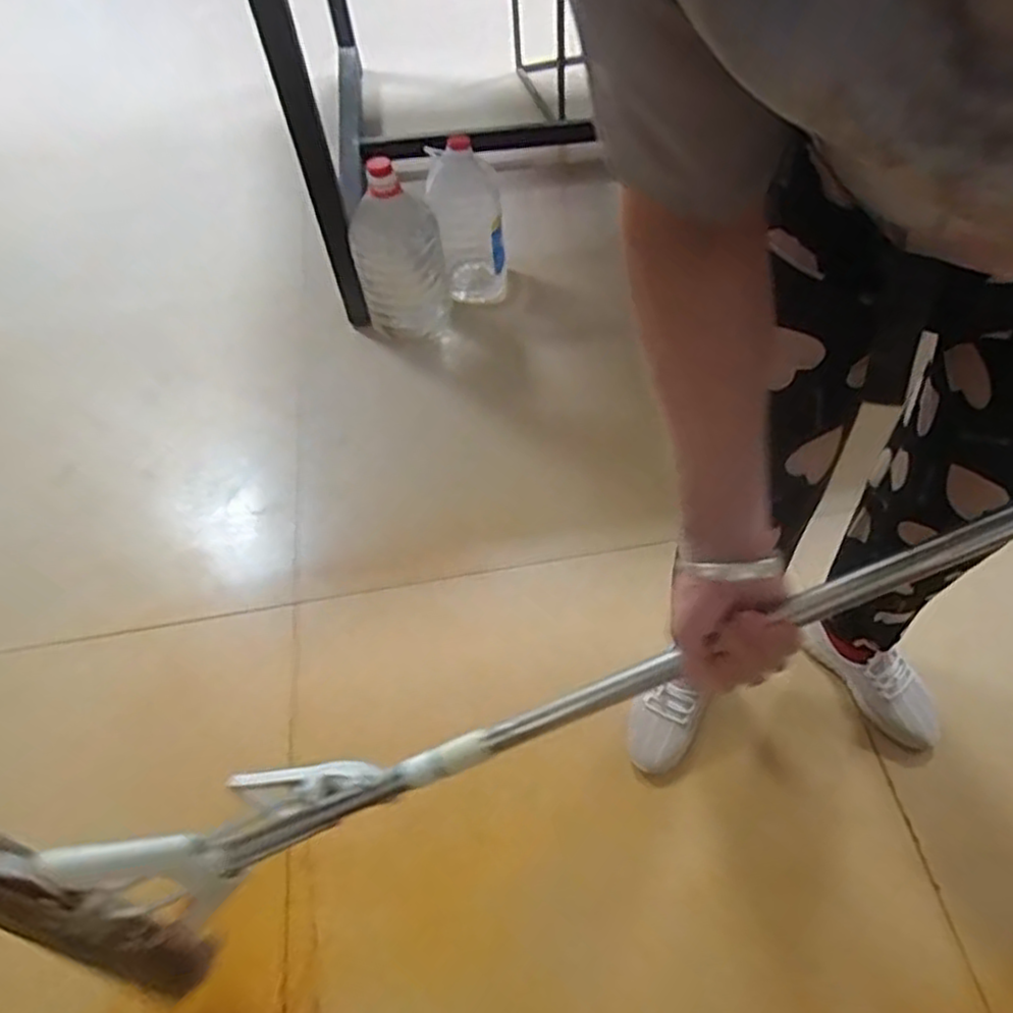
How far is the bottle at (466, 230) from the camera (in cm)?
146.0
